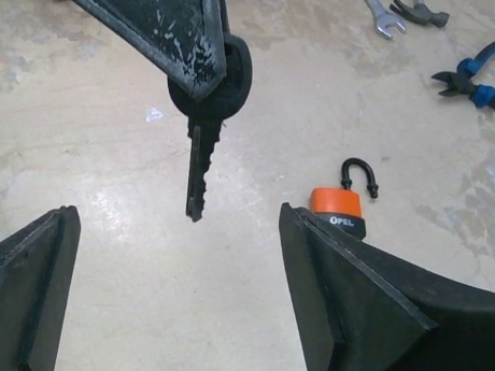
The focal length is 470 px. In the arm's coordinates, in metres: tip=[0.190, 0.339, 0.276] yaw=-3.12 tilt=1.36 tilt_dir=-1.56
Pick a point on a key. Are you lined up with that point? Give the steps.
Key: at (220, 104)
Where the gripper would land if it went straight down: (165, 322)
Error right in the picture ≈ 0.012 m
Error up in the picture ≈ 0.025 m
Picture right, in the arm's axes = (cos(yaw), sin(yaw)) = (cos(-3.12), sin(-3.12)) = (-1.000, -0.022)
Picture up, in the arm's axes = (-sin(yaw), cos(yaw)) = (0.022, -1.000)
Move = error right * picture right + error up * picture up = 0.012 * (-1.000, -0.022) + 0.025 * (0.022, -1.000) = (-0.011, -0.025) m
New position = tip + move = (0.190, 0.339) + (-0.011, -0.025) = (0.179, 0.314) m
Distance to move = sqrt((-0.011)^2 + (-0.025)^2) = 0.027 m
Lined up (within 0.02 m)? 0.027 >= 0.02, so no
